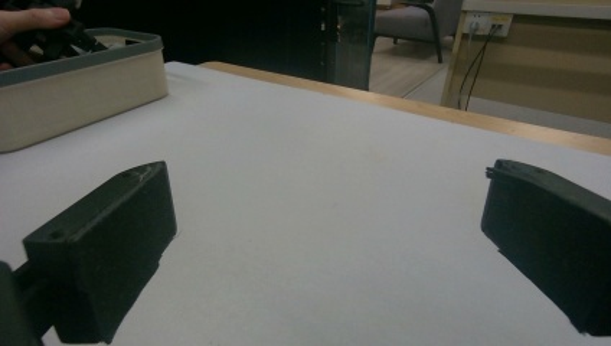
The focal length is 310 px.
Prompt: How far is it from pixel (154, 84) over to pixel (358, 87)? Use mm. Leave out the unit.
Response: 1788

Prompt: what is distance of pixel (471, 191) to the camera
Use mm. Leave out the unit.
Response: 290

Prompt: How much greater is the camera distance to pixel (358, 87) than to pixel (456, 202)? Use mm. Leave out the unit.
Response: 1840

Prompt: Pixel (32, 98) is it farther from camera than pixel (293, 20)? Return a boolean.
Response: False

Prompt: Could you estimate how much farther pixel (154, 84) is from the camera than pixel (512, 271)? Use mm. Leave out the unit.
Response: 279

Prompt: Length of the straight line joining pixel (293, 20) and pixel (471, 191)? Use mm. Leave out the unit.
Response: 1419

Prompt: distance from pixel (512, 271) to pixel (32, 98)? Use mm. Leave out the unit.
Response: 515

